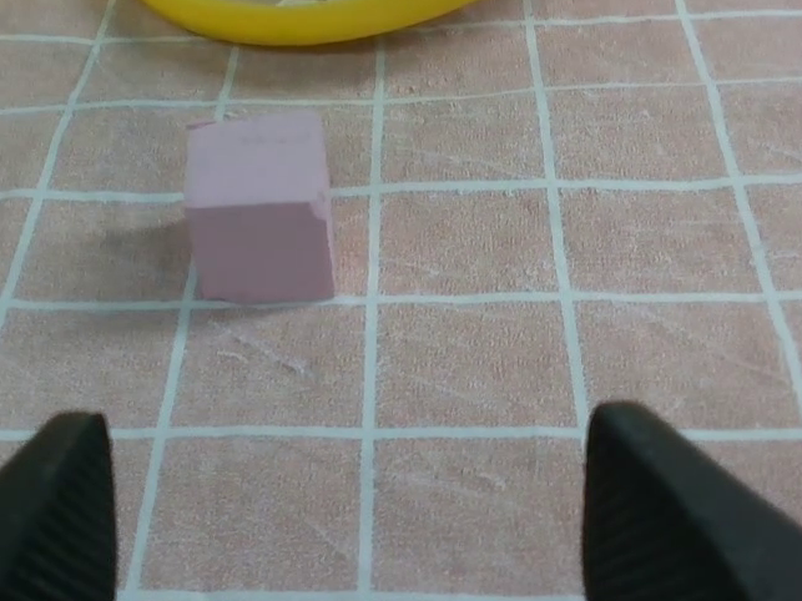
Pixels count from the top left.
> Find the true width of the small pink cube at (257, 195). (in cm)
Around 3.4 cm, I'd say.
